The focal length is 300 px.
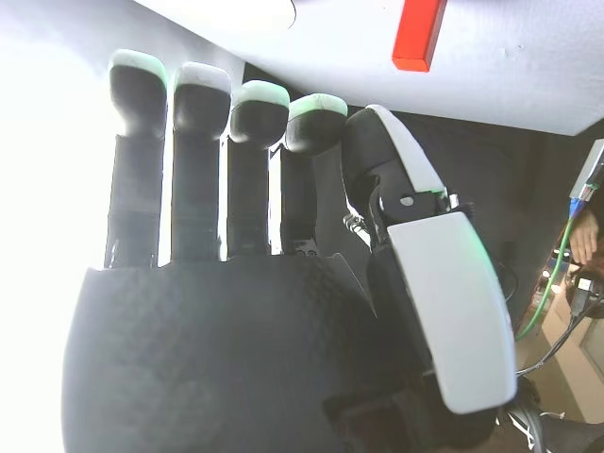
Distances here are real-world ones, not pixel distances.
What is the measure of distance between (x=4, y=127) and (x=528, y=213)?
0.944 meters

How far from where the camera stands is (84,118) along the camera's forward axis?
14.93 inches

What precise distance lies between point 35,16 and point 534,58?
552mm

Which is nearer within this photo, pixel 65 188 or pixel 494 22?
pixel 494 22

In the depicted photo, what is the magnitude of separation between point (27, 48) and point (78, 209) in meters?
0.196

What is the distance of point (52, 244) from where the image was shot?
393 mm

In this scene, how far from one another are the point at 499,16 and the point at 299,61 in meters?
0.319

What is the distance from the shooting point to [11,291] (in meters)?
0.374

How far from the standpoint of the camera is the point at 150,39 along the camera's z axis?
0.404 metres

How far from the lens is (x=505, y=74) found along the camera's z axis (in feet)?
1.215

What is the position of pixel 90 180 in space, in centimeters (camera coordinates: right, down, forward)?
(-29.7, -8.7, 40.6)

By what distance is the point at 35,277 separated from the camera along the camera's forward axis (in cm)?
38.9

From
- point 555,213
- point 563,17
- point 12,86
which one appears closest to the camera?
point 563,17

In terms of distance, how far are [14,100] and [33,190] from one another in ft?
0.345

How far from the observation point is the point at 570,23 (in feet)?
0.761

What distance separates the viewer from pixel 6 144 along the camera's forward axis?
0.328 meters

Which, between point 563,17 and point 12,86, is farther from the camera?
point 12,86

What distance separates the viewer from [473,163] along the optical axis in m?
0.700

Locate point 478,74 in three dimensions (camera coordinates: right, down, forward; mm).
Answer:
(235, -228, 391)

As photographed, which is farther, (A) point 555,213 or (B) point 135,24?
(A) point 555,213

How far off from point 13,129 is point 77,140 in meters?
0.067

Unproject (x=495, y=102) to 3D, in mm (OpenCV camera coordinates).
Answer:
(328, -240, 496)

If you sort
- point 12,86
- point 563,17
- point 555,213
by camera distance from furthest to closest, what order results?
1. point 555,213
2. point 12,86
3. point 563,17
